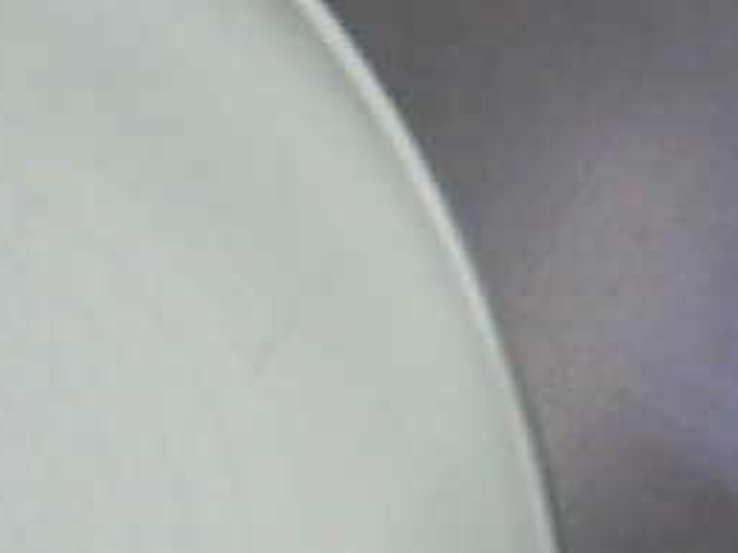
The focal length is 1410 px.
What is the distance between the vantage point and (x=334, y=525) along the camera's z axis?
137mm

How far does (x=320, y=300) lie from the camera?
5.44 inches

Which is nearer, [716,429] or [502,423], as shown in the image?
[502,423]

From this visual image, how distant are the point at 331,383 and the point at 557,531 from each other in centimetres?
2.8

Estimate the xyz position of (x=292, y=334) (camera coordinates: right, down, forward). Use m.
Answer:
(-0.007, 0.006, 0.140)

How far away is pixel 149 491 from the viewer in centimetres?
14.7

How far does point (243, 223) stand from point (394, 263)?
17mm

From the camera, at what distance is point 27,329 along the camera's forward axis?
6.03 inches

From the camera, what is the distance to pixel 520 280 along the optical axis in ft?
4.104

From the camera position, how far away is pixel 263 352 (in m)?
0.141

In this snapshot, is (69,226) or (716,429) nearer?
(69,226)

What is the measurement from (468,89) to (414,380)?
1.219 metres

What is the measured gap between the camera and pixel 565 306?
121.7 centimetres

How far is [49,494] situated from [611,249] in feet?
3.560

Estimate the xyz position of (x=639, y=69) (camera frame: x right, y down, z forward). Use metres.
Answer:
(0.240, -0.185, 1.243)

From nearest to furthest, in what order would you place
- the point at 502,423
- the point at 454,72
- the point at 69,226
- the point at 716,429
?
the point at 502,423, the point at 69,226, the point at 716,429, the point at 454,72

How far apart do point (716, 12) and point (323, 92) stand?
1143mm

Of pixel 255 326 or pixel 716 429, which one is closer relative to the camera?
pixel 255 326

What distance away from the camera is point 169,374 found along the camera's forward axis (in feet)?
0.478

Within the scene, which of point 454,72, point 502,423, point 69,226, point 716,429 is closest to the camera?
point 502,423

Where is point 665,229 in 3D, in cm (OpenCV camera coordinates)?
(25.2, -4.1, 118.6)

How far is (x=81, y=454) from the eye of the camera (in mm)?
150

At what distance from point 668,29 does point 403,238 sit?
3.792 ft
